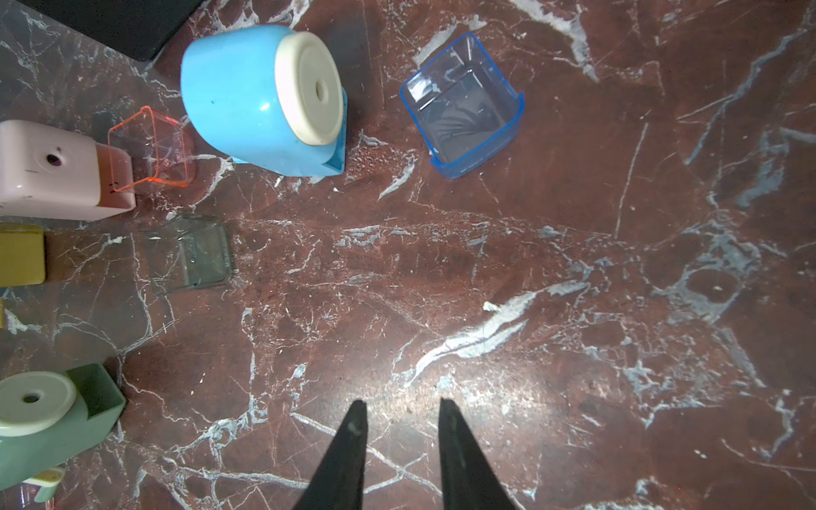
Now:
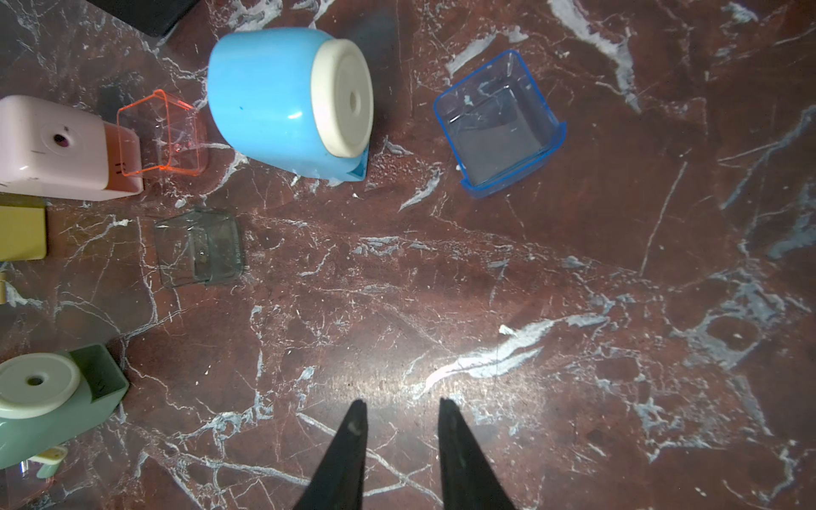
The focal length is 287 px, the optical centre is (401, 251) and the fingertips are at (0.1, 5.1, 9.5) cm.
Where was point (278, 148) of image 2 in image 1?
[251, 141]
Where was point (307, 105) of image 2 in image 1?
[273, 94]
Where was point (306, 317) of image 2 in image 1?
[295, 314]
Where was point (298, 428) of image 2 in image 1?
[293, 428]
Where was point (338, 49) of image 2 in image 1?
[299, 40]
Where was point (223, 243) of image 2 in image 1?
[212, 250]
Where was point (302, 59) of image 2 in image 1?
[266, 52]
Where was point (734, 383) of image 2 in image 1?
[720, 336]
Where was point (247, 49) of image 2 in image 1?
[215, 50]
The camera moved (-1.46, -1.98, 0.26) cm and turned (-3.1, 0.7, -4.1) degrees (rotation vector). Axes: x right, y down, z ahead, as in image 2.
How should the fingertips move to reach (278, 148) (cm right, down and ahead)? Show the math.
Same point in image 1: (251, 141)
Lens distortion: small
Without the rotation = (251, 141) rotated by (3.1, -0.7, 4.1) degrees = (252, 111)
Disparity in y = 111 − 148 = -37 px
Pixels from centre = 111 − 251 = -140 px
Depth = (focal length × move down − pixels from centre × move ahead) ÷ disparity = (287 × (-1.98) − (-140) × 0.26) ÷ (-37) = (-568.26 − (-36.4)) ÷ (-37) = -531.86 ÷ (-37) = 14.4 cm
Right of the camera ≈ -6.2 cm
Down from the camera ≈ -4.8 cm
Offset = (right, down, depth) − fingertips = (-6.2, -4.8, 14.4) − (0.1, 5.1, 9.5) = (-6.3, -9.9, 4.9) cm
Would closing now pinch that exact spot? no
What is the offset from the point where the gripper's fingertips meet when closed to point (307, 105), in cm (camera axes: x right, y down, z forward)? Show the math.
Same point in image 1: (273, 94)
Lens distortion: small
Without the rotation = (273, 94) rotated by (3.1, -0.7, 4.1) degrees = (277, 63)
Disparity in y = 63 − 105 = -42 px
Pixels from centre = 63 − 251 = -188 px
Depth = (focal length × move down − pixels from centre × move ahead) ÷ disparity = (287 × (-1.98) − (-188) × 0.26) ÷ (-42) = (-568.26 − (-48.88)) ÷ (-42) = -519.38 ÷ (-42) = 12.4 cm
Right of the camera ≈ -4.0 cm
Down from the camera ≈ -5.9 cm
Offset = (right, down, depth) − fingertips = (-4.0, -5.9, 12.4) − (0.1, 5.1, 9.5) = (-4.1, -11.0, 2.9) cm
Would closing now pinch that exact spot? no
